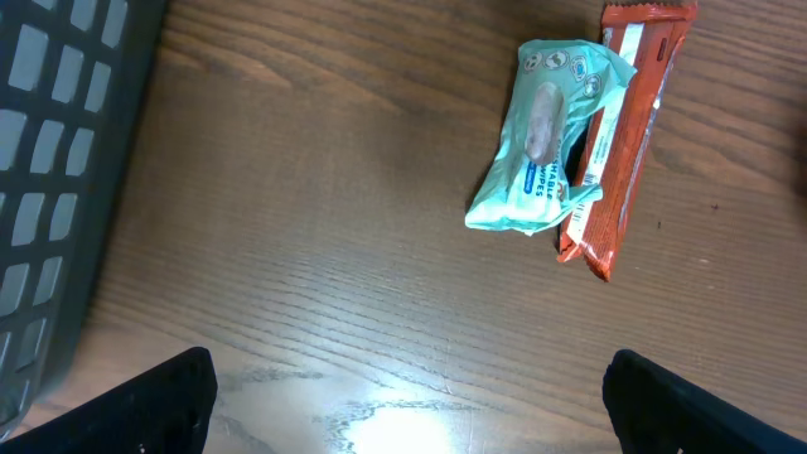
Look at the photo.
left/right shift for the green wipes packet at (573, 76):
9 centimeters right
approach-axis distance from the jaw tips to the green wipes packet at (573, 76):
17 centimeters
